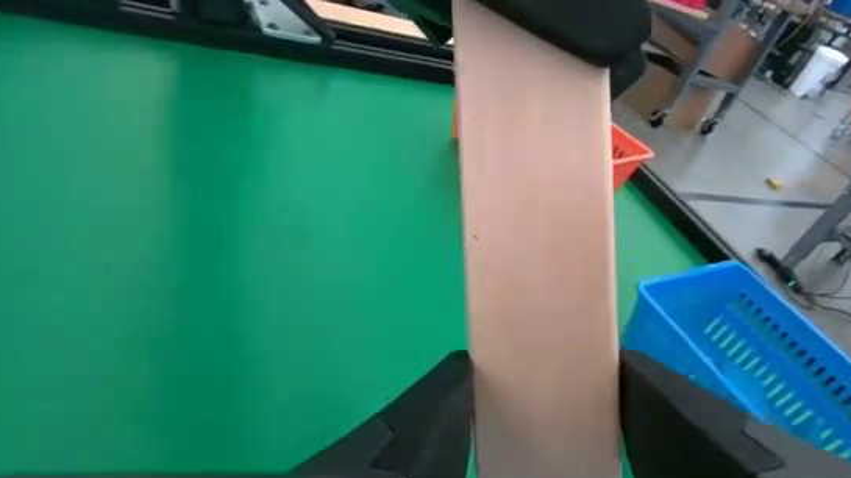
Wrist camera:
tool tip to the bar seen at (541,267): 0.025 metres.
